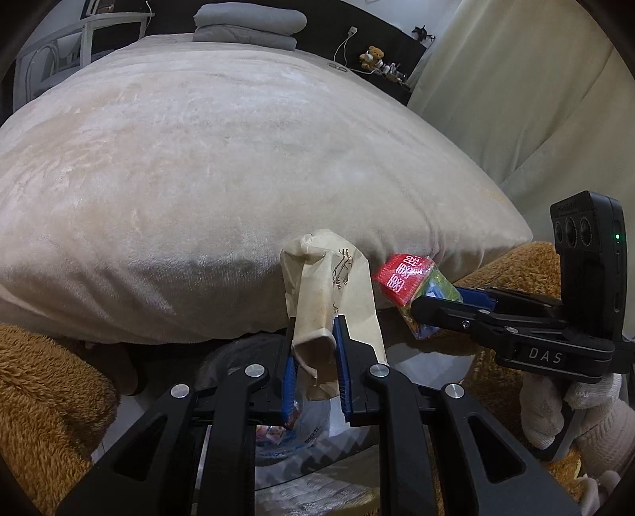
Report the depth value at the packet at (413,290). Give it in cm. 15.4 cm
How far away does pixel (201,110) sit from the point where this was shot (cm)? 24.1 cm
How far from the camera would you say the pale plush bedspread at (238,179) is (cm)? 20.2 cm
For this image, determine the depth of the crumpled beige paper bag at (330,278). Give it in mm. 123 mm
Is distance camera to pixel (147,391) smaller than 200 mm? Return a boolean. false
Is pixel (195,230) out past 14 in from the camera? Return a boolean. false
